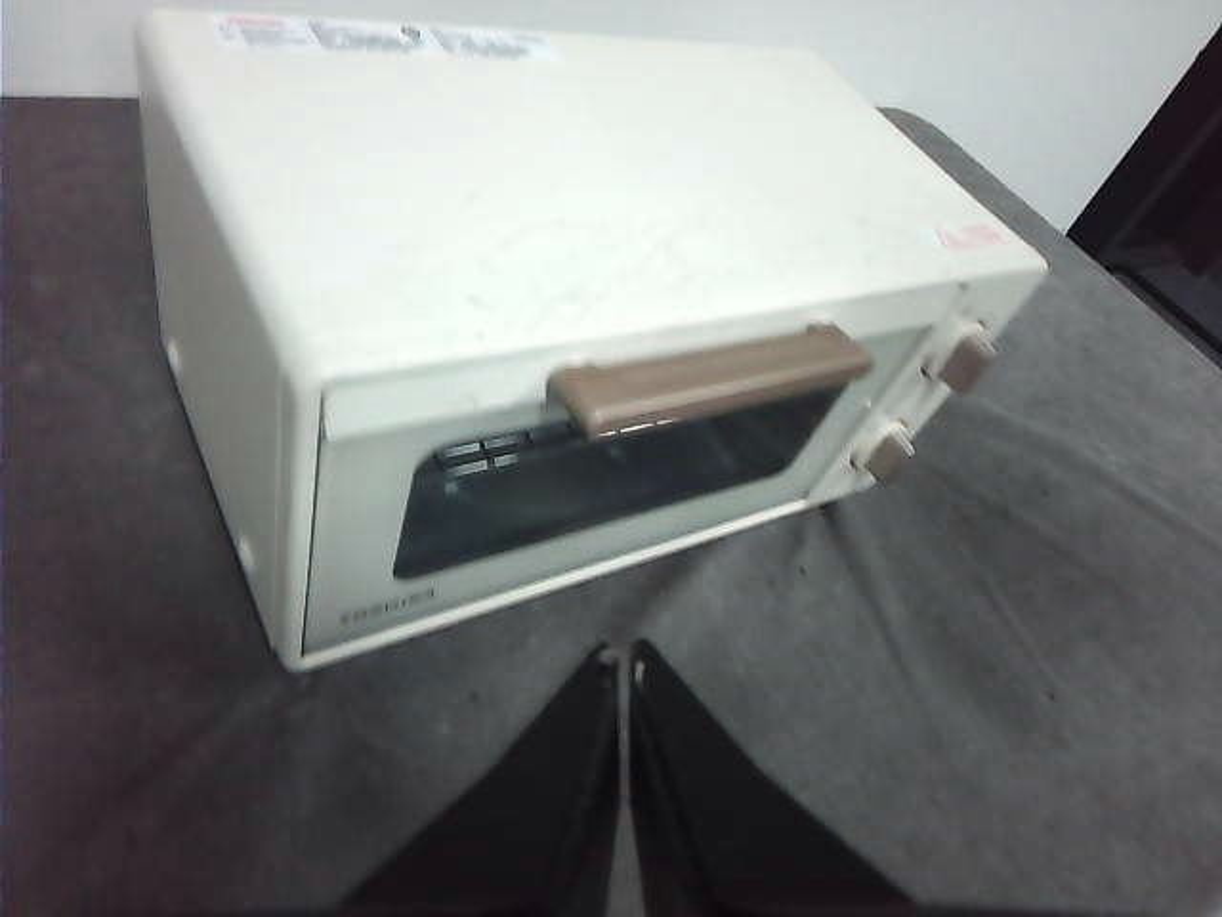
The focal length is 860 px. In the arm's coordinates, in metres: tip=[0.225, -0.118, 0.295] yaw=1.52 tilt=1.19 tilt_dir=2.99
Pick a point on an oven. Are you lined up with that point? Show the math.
Oven: at (573, 249)
Going straight down, the gripper lands: below the image
Offset right in the image ≈ -0.007 m
Offset up in the image ≈ 0.209 m
Image right, in the arm's axes = (cos(yaw), sin(yaw)) = (cos(1.52), sin(1.52)) = (0.051, 0.999)
Image up, in the arm's axes = (-sin(yaw), cos(yaw)) = (-0.999, 0.051)
Move = offset right × image right + offset up × image up = -0.007 × (0.051, 0.999) + 0.209 × (-0.999, 0.051) = (-0.209, 0.004) m
New position = tip + move = (0.225, -0.118) + (-0.209, 0.004) = (0.016, -0.114) m
Distance to move = √((-0.209)² + 0.004²) = 0.209 m
Lined up (within 0.02 m)? 0.209 ≥ 0.02, so no
